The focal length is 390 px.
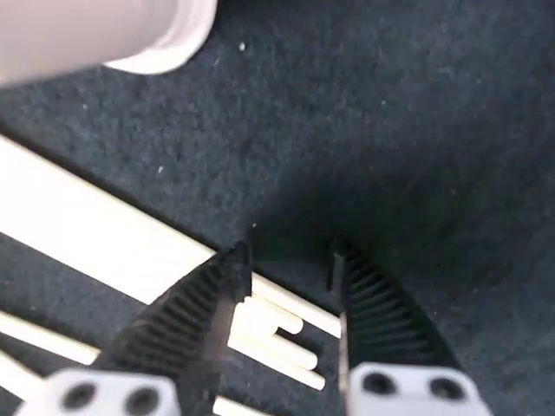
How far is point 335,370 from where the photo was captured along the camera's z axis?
5.58 inches

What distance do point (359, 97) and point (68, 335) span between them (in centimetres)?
12.9

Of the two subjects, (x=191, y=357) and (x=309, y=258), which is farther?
(x=309, y=258)

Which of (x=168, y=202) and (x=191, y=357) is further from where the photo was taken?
(x=168, y=202)

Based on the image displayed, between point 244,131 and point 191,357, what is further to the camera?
point 244,131

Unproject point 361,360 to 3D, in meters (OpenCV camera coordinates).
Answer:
(0.019, 0.034, 0.084)

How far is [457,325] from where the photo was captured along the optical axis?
131mm

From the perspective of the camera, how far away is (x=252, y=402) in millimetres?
150

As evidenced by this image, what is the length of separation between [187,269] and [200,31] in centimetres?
7.0

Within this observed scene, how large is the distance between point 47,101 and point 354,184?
8.9 cm

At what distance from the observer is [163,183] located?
11.8 centimetres

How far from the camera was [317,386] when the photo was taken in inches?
5.66

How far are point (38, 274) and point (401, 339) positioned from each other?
0.116 m

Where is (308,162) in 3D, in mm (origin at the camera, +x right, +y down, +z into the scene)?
(10, -11, 111)

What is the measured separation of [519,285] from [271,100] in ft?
0.312

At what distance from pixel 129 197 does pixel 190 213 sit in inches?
0.74

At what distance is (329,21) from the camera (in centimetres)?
9.6

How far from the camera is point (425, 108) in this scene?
0.103m

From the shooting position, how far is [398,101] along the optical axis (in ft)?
0.336

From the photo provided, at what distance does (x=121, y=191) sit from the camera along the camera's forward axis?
0.391 ft

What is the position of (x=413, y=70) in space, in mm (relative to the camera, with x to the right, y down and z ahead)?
(35, -33, 99)
